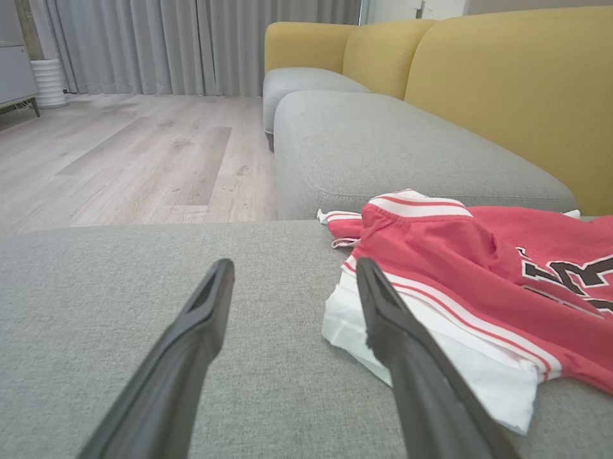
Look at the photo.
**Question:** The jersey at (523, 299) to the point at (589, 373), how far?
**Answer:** 5.4 cm.

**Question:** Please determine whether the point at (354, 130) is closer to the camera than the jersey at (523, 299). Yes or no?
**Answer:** No.

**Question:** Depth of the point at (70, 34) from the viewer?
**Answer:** 273.8 cm.

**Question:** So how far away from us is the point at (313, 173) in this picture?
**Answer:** 60.6 cm.

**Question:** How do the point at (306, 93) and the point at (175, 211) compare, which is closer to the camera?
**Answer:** The point at (175, 211).

